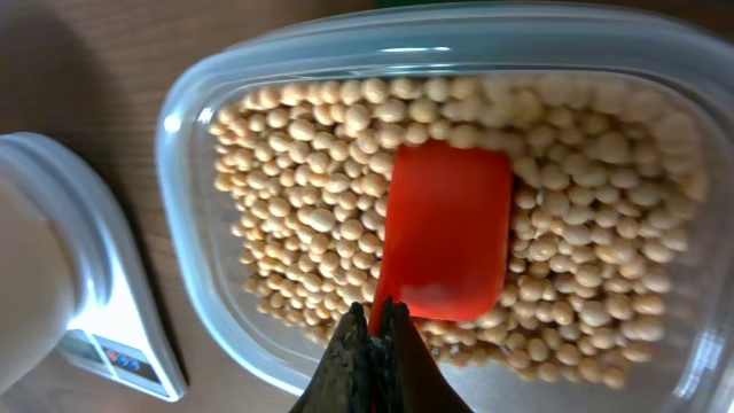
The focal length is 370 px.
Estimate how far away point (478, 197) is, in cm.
9.7
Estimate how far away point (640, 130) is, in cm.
8.2
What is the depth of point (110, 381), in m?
0.369
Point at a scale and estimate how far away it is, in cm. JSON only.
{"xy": [112, 343], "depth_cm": 29.5}
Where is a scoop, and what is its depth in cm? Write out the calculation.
Position in the image: (444, 256)
Opposite edges: (434, 318), (460, 149)
Size in the image = sqrt((460 - 434)^2 + (318 - 149)^2) = 171 px
Real size: about 4.6 cm
Depth = focal length * real size / size in the image = 370 * 4.6 / 171 = 10.0 cm
